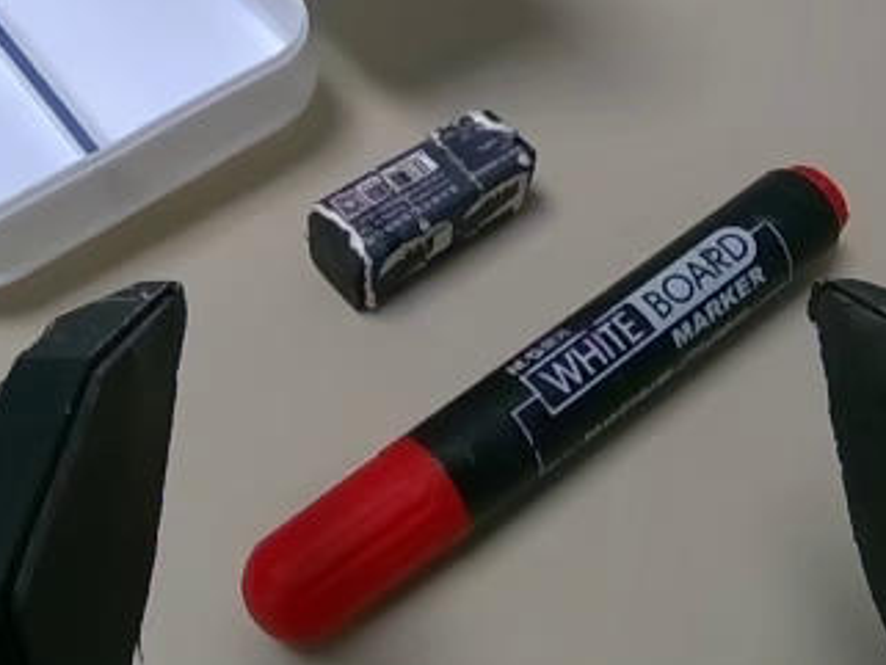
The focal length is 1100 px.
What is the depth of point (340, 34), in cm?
23.3
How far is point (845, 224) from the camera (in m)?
0.201
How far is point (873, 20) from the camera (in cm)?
24.0
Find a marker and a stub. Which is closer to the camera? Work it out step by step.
Marker: pixel (545, 395), depth ~ 16.9 cm
Stub: pixel (423, 208), depth ~ 19.2 cm
Compare the depths: 16.9 < 19.2
Closer to the camera: marker
